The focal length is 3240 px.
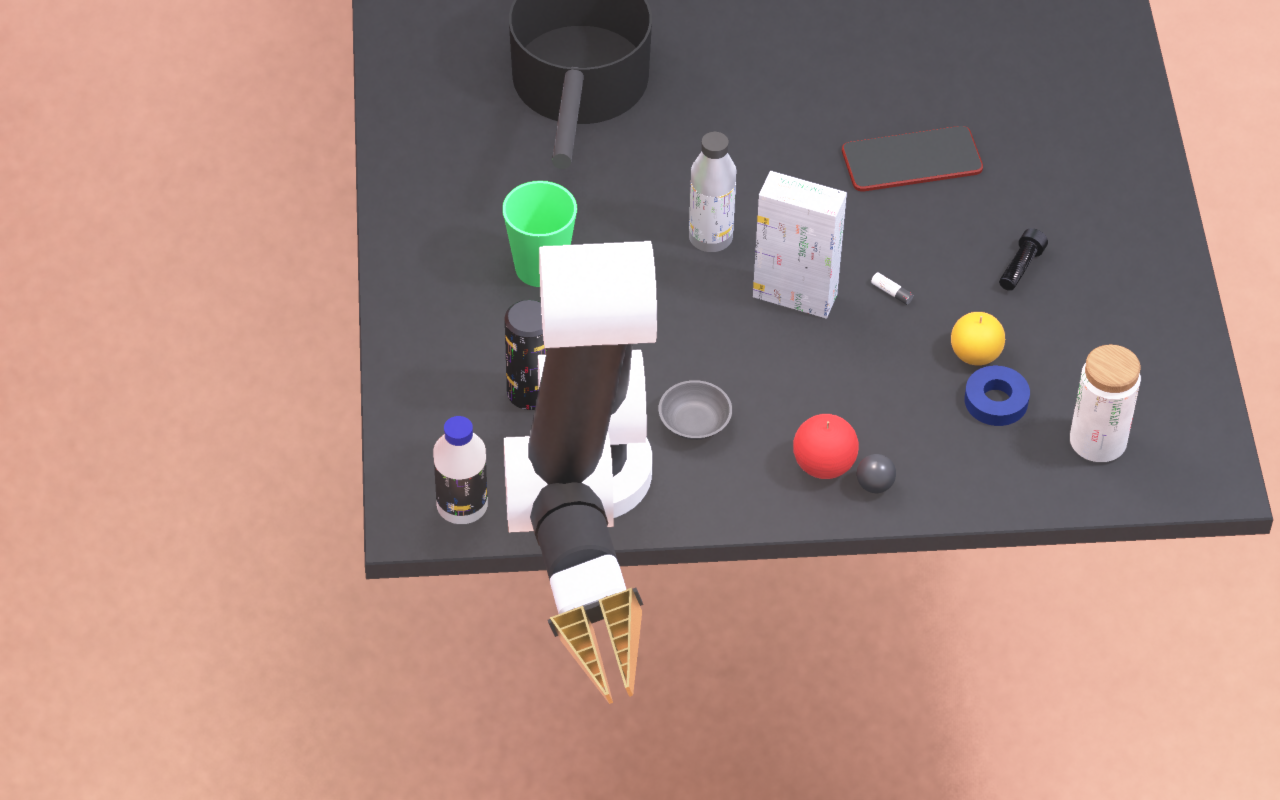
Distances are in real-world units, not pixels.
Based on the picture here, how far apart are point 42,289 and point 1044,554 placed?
1.515m

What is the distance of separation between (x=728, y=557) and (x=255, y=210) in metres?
1.601

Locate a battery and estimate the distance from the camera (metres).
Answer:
(892,288), 3.691 metres

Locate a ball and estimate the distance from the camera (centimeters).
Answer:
(876, 473), 349.4 centimeters

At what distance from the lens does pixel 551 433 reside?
10.752 ft

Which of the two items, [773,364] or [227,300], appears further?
[227,300]

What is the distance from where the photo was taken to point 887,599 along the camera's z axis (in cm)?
444.3

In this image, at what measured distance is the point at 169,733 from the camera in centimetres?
429.3

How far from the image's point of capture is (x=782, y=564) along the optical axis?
447.8cm

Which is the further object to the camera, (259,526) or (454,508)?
(259,526)

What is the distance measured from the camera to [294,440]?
15.098 ft

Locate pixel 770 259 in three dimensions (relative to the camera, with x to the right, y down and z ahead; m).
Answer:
(0.146, -0.158, 3.636)

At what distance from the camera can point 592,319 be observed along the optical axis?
10.278 feet

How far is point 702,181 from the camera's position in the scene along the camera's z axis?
3653 millimetres

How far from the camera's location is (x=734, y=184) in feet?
12.051

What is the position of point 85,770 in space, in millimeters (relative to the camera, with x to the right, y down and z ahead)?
(-728, 487, 4256)

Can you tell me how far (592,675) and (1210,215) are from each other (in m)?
2.021

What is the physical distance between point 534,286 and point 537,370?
196mm

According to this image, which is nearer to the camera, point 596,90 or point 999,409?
point 999,409
